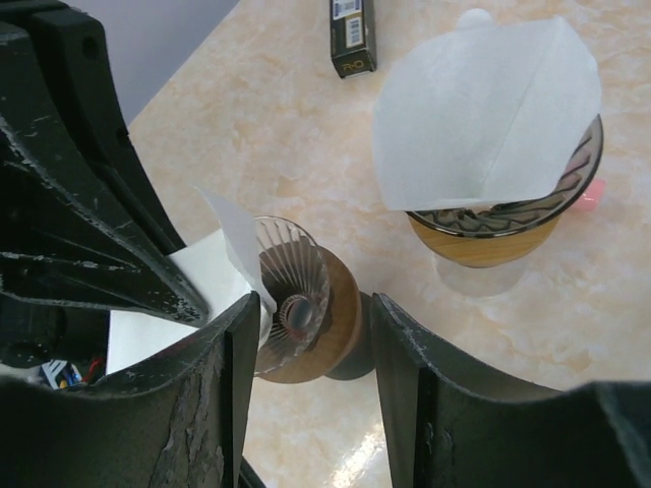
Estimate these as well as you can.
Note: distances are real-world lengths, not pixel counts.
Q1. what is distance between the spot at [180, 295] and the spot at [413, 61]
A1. Looks like 6.5 in.

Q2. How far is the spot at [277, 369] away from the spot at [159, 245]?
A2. I get 5.0 in.

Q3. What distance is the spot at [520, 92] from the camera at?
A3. Somewhere near 8.4 in.

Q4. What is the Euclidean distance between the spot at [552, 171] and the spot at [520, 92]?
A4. Somewhere around 2.8 in.

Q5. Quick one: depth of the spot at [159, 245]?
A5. About 6.4 in from the camera.

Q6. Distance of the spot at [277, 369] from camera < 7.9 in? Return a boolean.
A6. false

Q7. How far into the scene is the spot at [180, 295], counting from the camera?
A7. 6.3 in.

